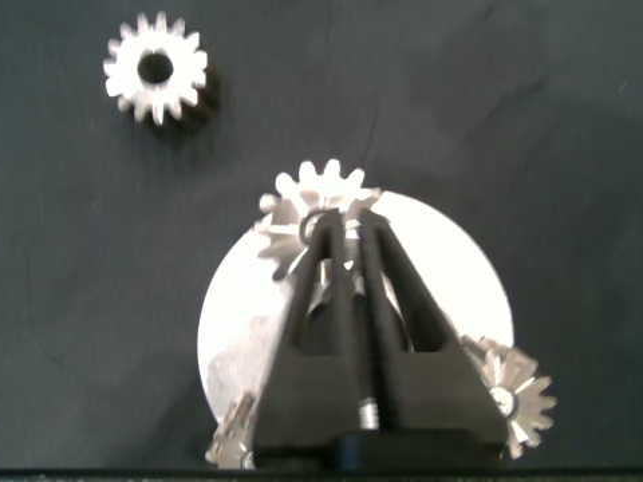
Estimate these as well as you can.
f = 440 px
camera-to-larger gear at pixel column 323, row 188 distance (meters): 0.157
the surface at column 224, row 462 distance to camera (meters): 0.160
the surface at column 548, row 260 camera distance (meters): 0.200
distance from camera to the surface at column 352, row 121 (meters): 0.199
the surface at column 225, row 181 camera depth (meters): 0.200
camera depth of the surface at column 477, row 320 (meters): 0.186
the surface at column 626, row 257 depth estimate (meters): 0.200
